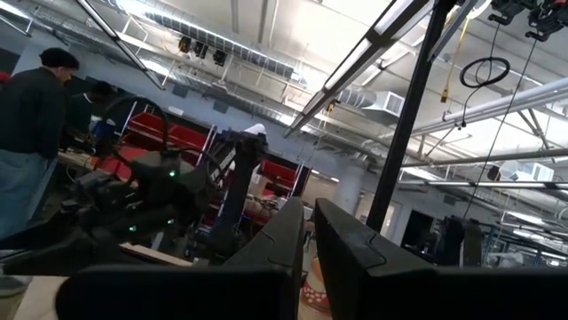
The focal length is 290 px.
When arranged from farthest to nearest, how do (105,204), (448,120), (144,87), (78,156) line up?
(144,87) > (448,120) > (78,156) > (105,204)

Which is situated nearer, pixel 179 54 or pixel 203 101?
pixel 179 54

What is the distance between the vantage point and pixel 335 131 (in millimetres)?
4578

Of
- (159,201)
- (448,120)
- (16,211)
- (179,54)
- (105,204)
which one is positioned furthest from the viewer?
(179,54)

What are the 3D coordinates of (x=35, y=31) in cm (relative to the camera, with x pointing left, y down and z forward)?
(402.4, -210.7, 456.1)

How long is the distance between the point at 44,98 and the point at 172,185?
1984 millimetres

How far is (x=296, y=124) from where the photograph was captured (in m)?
4.554

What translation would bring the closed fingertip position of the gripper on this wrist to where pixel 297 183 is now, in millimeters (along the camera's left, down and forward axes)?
(-166, 291, 4292)

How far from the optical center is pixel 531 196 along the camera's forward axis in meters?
4.212

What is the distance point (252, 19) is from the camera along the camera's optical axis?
3236mm

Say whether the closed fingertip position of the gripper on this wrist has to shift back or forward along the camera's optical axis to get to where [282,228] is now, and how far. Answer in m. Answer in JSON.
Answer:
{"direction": "back", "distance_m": 0.032}

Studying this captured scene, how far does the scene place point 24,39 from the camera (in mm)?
4494

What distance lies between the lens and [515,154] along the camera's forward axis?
11.627 feet

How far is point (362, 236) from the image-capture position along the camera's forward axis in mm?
72

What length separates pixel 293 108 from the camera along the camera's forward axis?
4580 millimetres

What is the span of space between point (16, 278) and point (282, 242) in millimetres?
432

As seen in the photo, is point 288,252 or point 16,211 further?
point 16,211

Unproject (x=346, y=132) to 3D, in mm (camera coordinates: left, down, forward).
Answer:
(-961, -482, 4582)

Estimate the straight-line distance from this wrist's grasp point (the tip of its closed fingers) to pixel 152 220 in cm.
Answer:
39.8

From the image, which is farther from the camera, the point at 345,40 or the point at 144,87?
the point at 144,87

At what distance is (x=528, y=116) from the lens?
3.000m

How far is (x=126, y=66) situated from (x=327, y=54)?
3.410m

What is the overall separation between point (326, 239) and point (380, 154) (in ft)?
15.543

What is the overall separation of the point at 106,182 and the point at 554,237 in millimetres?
5467

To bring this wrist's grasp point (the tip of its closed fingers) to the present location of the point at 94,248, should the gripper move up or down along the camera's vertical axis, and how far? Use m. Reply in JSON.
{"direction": "down", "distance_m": 0.086}

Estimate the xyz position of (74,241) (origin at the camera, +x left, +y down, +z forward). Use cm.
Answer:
(26.0, 9.6, 34.9)

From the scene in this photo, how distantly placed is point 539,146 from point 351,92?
2.281 m
